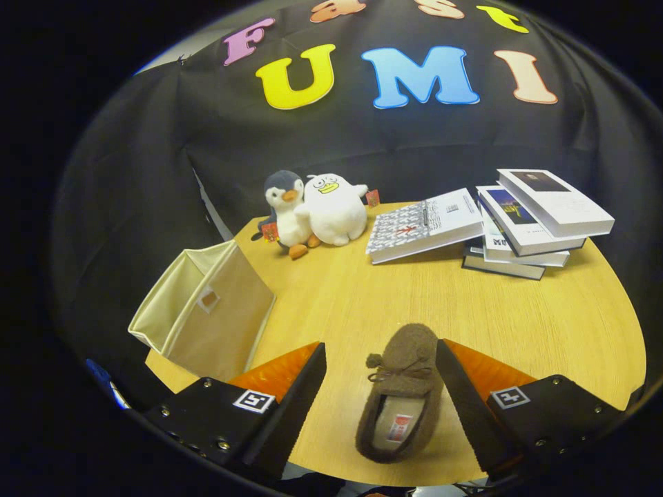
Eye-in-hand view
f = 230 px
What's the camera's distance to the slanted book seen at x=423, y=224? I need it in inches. It's roughly 16.7 in from the lens.
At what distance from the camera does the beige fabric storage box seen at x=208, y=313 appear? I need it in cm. Close to 30.7 cm.
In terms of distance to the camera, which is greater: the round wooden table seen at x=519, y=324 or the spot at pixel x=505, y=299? The spot at pixel x=505, y=299 lies farther out.
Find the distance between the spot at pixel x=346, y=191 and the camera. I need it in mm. I'd say 543 mm.
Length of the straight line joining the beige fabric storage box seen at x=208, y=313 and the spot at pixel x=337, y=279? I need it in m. Estimated: 0.273 m.
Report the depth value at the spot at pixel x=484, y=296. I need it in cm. The spot at pixel x=484, y=296 sits about 30.3 cm away.
